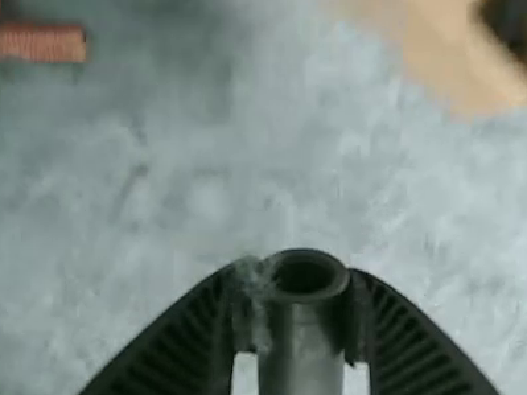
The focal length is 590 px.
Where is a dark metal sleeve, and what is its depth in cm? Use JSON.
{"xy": [301, 363], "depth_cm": 11.8}
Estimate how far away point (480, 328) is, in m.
0.271
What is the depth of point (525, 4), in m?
0.276
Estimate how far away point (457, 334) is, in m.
0.268
